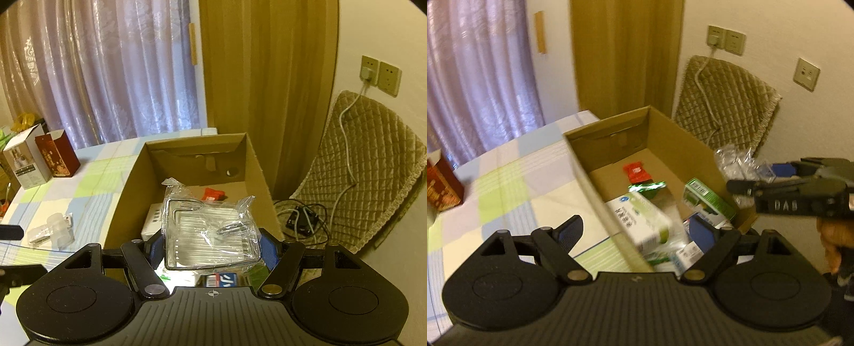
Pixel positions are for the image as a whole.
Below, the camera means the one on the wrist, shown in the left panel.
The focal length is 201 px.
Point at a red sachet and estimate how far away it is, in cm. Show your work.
Location: (212, 194)
Edge pixels: (204, 193), (226, 198)
Apparent size = √((226 − 204)² + (198 − 193)²) = 23 px
Physical size ≈ 4.9 cm
Depth = focal length × physical size ÷ apparent size = 201 × 4.9 ÷ 23 = 42.8 cm
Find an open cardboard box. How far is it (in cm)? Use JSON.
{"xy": [128, 202], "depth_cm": 29.7}
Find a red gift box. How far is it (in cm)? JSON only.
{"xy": [57, 154], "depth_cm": 46.8}
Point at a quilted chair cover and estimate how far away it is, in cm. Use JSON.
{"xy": [373, 176], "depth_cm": 42.4}
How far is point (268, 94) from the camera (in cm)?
62.6
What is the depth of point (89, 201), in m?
0.452
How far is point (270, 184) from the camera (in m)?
0.932
